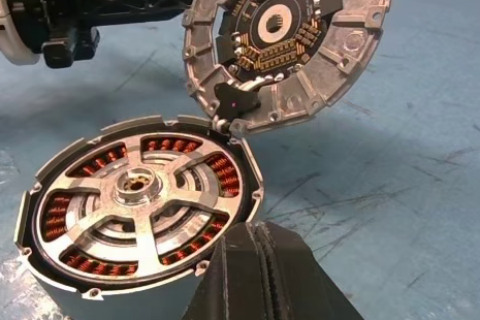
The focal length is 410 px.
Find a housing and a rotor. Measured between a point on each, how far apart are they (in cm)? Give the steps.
Housing: pixel (135, 214), depth ≈ 14.8 cm
Rotor: pixel (137, 188), depth ≈ 16.0 cm
Gap across the image ≈ 1.0 cm
Depth gap = 16.0 − 14.8 = 1.2 cm
Straight-line distance = √(gap across the image² + depth gap²) = √(1.0² + 1.2²) = 1.6 cm
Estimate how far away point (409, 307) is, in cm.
14.1
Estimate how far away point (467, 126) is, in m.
0.202
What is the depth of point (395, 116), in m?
0.216
